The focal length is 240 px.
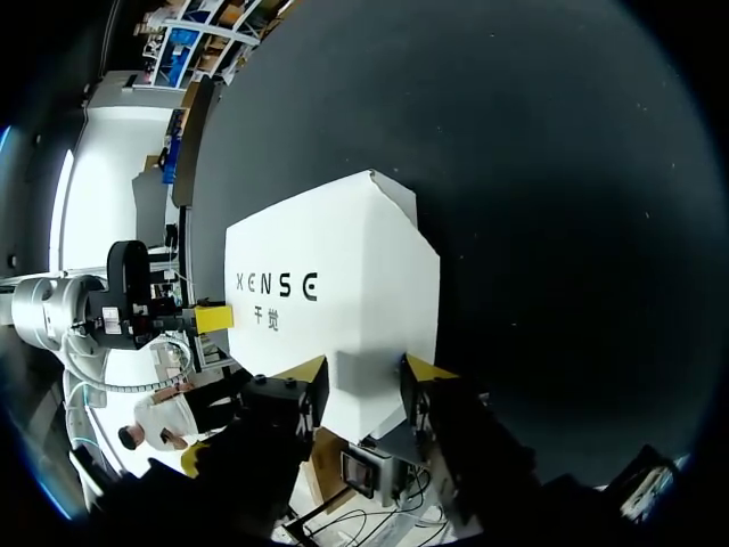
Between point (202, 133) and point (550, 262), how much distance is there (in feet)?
7.58

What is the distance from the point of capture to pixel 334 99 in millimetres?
172

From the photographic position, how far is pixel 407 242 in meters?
0.11

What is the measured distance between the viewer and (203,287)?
488 millimetres

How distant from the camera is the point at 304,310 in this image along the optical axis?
135 millimetres

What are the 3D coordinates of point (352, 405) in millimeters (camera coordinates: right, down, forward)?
(-8, 68, 112)

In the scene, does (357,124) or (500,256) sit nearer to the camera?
(500,256)

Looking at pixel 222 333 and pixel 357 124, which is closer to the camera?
pixel 357 124

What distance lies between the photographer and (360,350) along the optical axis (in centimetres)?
10.9

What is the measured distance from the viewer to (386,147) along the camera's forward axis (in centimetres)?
14.2

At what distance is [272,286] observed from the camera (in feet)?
0.52

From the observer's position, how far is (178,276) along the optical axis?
1063 mm

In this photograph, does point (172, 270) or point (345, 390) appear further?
point (172, 270)

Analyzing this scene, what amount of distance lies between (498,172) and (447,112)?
5.0 cm

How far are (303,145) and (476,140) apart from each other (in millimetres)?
160

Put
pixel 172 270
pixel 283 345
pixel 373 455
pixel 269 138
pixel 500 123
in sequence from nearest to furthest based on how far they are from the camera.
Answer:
pixel 500 123
pixel 283 345
pixel 269 138
pixel 373 455
pixel 172 270

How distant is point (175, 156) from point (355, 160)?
2.26 meters

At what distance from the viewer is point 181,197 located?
1267mm

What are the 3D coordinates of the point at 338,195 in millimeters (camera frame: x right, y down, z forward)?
(-14, -40, 118)

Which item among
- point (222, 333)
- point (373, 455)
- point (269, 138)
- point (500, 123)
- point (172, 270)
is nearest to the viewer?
point (500, 123)

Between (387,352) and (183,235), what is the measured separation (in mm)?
1430

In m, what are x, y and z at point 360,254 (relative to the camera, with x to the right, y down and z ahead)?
(-0.003, -0.009, 0.108)

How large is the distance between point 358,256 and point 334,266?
16 mm
